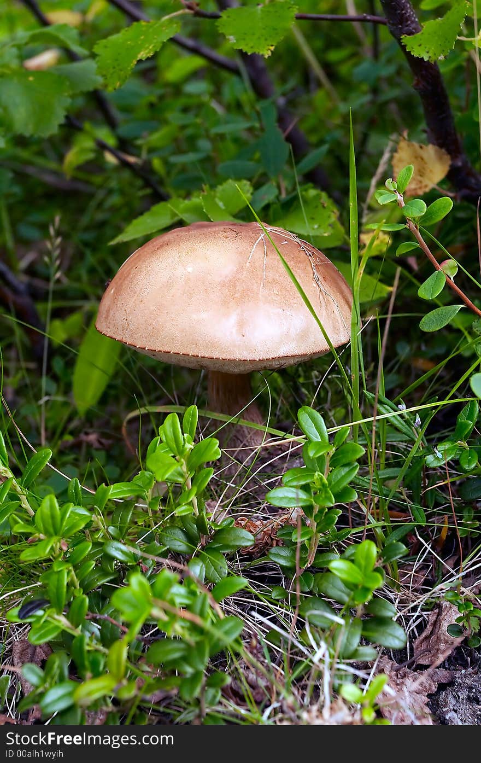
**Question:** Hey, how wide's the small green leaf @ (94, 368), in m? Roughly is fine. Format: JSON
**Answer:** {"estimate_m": 0.02}

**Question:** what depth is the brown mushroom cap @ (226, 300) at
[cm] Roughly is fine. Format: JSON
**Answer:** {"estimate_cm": 30}

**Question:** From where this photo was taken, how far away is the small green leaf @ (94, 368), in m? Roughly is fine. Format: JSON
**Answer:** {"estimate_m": 0.42}

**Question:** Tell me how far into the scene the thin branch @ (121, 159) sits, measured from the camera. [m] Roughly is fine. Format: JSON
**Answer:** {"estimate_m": 0.48}

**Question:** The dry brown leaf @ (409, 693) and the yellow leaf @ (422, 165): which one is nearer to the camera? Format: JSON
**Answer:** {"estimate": "dry brown leaf"}

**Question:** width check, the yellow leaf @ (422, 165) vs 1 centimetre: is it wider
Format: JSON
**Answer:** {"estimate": true}

